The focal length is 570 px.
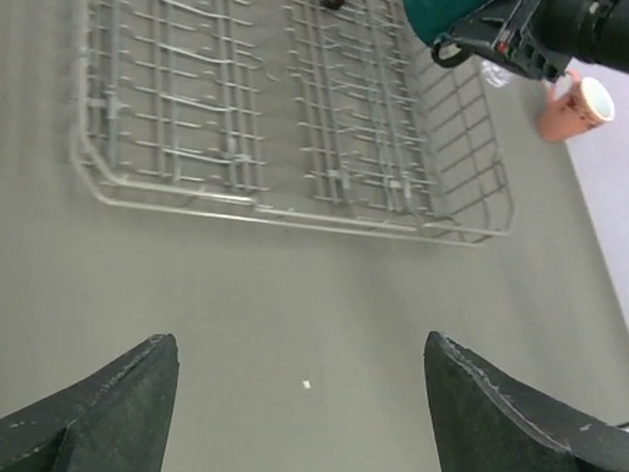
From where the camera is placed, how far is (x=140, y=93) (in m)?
0.533

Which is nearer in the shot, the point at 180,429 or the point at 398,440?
the point at 180,429

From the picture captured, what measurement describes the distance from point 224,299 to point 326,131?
239 mm

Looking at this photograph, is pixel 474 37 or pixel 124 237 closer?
pixel 124 237

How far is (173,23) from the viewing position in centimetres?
58.3

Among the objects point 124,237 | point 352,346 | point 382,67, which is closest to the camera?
point 124,237

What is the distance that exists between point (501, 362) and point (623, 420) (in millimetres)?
232

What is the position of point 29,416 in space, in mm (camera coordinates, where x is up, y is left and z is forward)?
(-29, 46, 89)

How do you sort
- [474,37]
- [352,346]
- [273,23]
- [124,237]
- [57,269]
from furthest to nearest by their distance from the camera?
1. [273,23]
2. [352,346]
3. [474,37]
4. [124,237]
5. [57,269]

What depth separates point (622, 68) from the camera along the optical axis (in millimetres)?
423

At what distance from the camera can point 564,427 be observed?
8.4 cm

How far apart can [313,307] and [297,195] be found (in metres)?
0.118

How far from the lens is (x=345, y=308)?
574 millimetres

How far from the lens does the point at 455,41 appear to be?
54.3 centimetres

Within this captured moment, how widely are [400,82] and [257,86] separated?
0.712 feet

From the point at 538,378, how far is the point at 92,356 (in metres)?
0.523

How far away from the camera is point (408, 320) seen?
24.11 inches

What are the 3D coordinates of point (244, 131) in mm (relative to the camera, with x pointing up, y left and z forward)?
(105, 71, 582)

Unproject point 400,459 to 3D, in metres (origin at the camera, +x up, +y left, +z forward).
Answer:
(-0.219, -0.084, 0.544)

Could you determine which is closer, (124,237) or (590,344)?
(124,237)

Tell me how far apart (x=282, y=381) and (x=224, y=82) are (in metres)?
0.307

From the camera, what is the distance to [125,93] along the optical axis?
525 millimetres

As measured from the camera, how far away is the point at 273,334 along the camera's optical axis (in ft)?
1.707
